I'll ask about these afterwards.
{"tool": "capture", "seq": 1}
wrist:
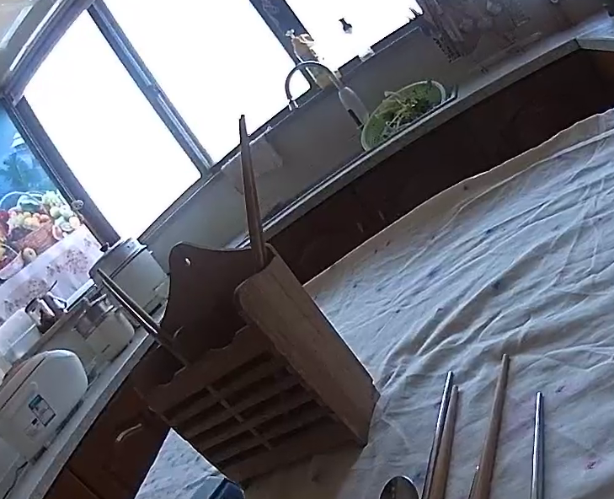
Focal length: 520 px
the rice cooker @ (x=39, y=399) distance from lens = 132 centimetres
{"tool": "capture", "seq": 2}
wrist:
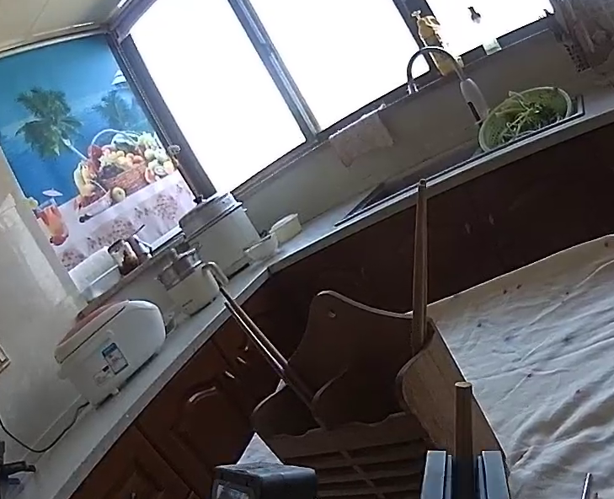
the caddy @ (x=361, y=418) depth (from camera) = 35 centimetres
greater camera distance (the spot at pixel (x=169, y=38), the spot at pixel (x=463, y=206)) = the spot at pixel (x=169, y=38)
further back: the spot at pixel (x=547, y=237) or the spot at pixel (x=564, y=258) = the spot at pixel (x=547, y=237)
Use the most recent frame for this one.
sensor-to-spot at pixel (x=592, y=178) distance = 115 centimetres
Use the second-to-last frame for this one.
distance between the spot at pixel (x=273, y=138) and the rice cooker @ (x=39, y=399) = 125 centimetres
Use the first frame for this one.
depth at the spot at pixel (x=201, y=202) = 221 centimetres
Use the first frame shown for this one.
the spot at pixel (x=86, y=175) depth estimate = 254 centimetres
